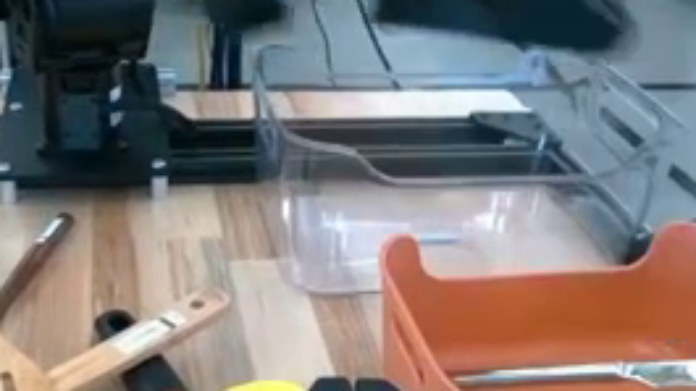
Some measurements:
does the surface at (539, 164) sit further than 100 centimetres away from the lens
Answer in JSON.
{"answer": false}

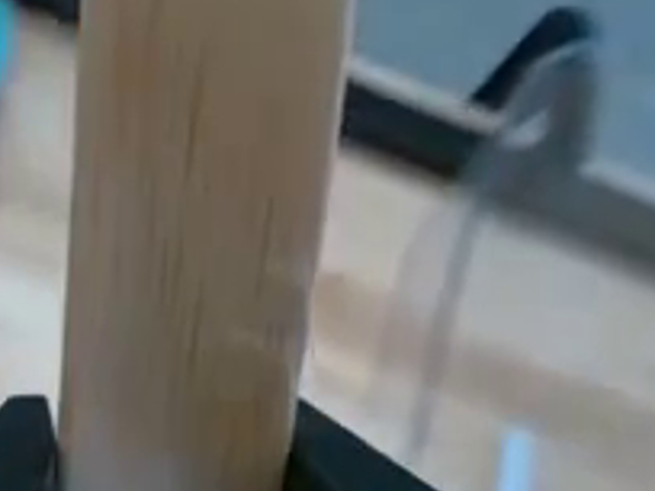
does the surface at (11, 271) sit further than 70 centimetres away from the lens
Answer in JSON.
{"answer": false}

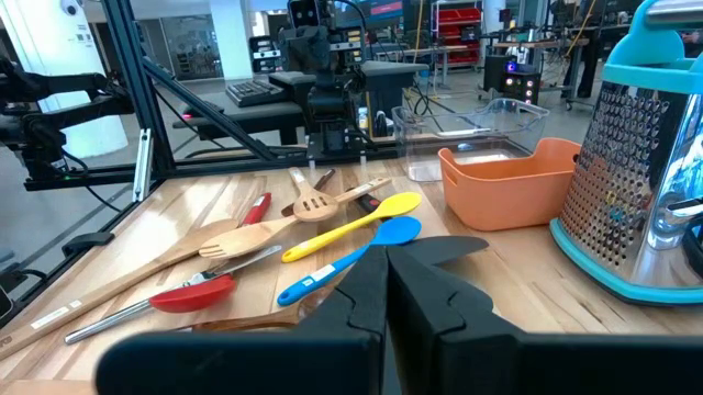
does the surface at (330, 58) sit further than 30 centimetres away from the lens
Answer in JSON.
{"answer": true}

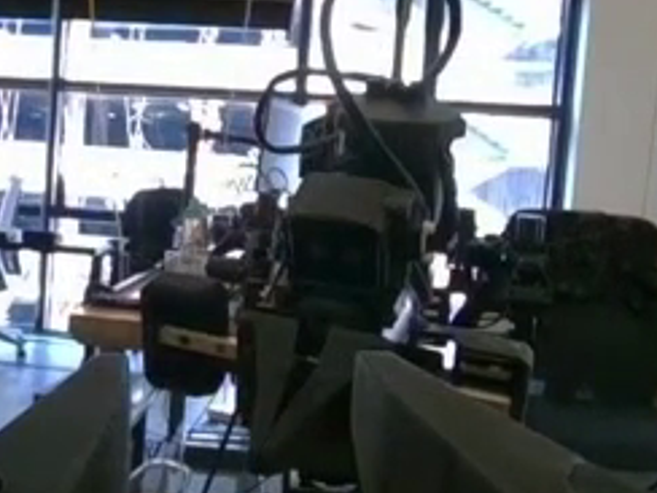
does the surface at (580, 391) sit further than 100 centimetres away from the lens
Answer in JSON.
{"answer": true}

